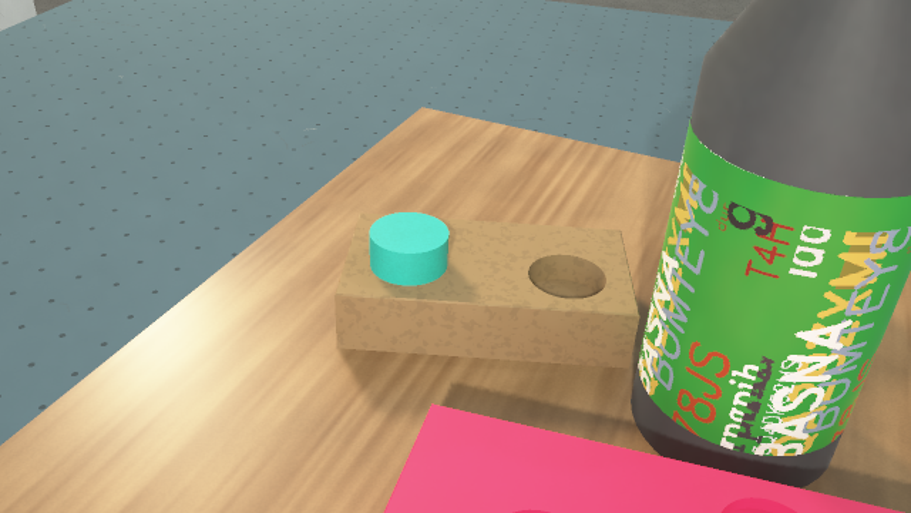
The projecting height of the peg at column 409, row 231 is 1.2 cm.
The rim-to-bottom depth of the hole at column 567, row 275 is 1.0 cm.
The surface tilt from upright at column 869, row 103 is 29 degrees.
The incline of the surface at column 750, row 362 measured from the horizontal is 90 degrees.
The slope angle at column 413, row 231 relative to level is 0 degrees.
